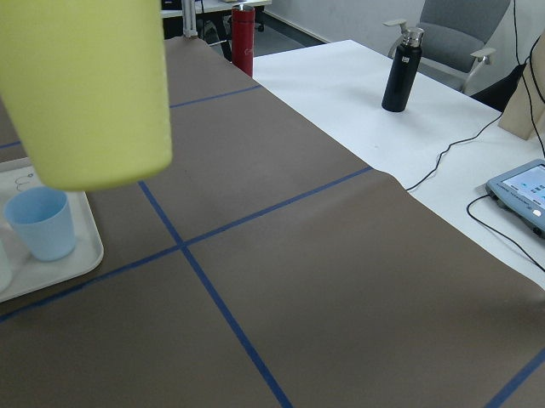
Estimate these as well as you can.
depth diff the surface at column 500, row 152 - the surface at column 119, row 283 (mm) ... 510
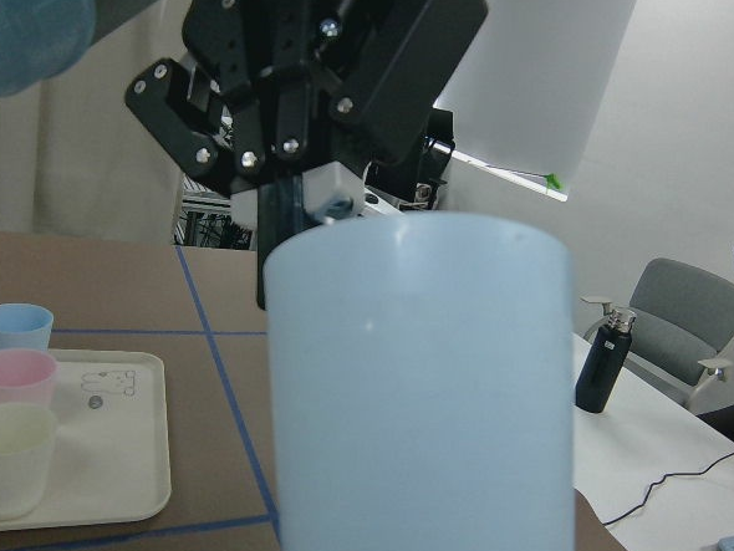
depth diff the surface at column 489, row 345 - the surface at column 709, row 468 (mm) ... -982
